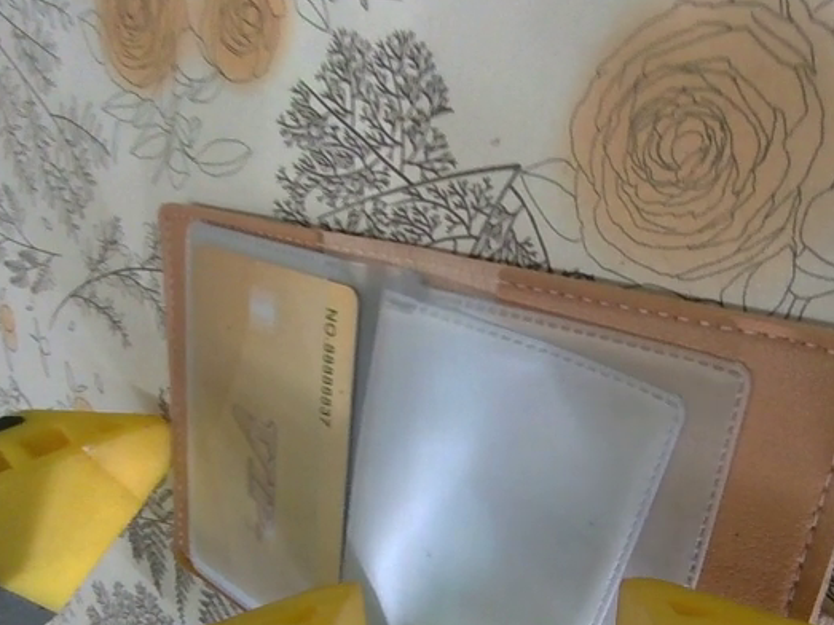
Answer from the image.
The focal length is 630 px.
**To switch this shot from landscape to portrait, suppose you rotate it a quarter turn to the left, counterclockwise. Would the sleeved card @ (275, 424) then sit below or above the lifted empty sleeve leaf @ (496, 503)?**
Below.

**Where should a robot be, left or right of the card holder @ (799, 455), to push it away from the side edge of the picture it's nearest?**
Right.

**Which side of the sleeved card @ (275, 424) do I put my fingers on to slide it closer to the gripper, right or left, in the camera view?**
Left.

